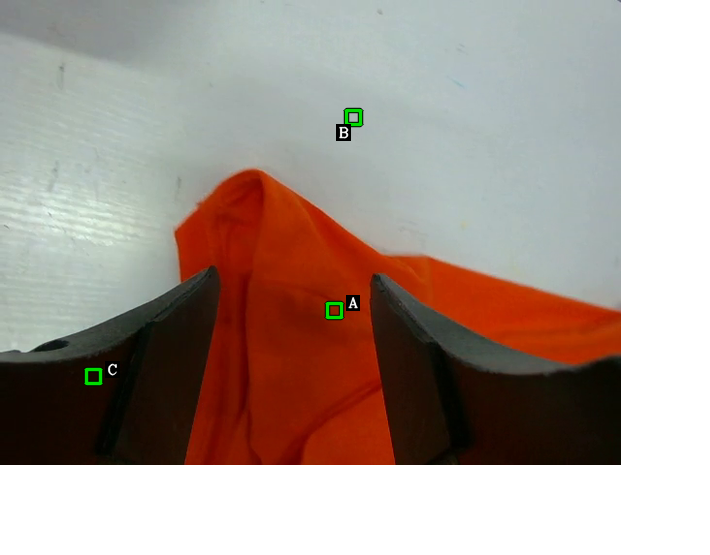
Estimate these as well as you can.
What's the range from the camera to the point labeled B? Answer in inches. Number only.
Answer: 11.0
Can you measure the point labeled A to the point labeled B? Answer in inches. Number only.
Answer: 5.5
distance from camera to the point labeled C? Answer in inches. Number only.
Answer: 2.6
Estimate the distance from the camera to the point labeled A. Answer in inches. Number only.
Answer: 9.7
